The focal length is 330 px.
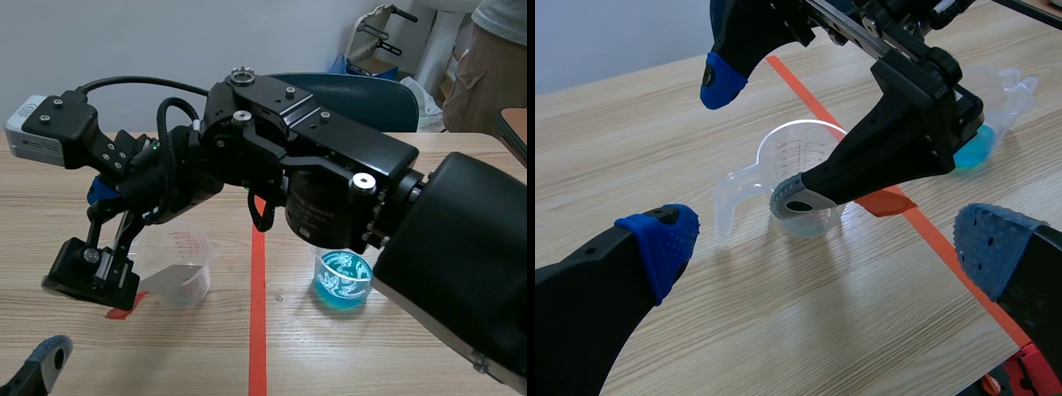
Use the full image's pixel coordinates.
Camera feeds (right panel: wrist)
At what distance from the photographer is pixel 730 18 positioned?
201 millimetres

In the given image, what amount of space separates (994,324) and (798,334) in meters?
0.17

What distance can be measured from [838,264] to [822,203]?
18.4 centimetres

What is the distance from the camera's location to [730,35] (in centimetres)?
20.7

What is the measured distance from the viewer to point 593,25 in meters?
0.81

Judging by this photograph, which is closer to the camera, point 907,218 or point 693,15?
point 907,218

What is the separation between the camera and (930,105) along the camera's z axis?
0.10 meters

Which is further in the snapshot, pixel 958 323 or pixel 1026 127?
pixel 1026 127

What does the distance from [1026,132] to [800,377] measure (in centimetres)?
41.9

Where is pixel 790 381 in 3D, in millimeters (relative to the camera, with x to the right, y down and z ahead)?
(-9, 143, 261)

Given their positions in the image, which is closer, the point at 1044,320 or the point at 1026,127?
the point at 1044,320

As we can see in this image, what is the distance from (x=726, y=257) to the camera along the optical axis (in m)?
0.33

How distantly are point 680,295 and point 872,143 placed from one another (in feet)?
0.84

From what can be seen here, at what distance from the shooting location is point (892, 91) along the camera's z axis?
112mm

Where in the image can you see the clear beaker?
[800, 161]

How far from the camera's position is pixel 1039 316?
74 millimetres

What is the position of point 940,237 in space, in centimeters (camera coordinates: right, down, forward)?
(14.5, 3.4, 33.5)

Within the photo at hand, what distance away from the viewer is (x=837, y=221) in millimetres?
350
